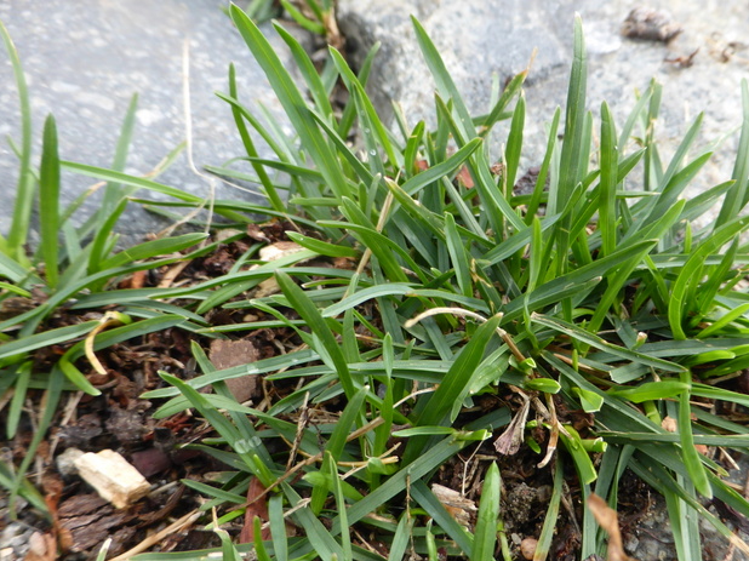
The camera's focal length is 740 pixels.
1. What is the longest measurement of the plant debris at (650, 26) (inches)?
0.7
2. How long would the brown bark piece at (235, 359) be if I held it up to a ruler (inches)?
0.5
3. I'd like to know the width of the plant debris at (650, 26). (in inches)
0.3
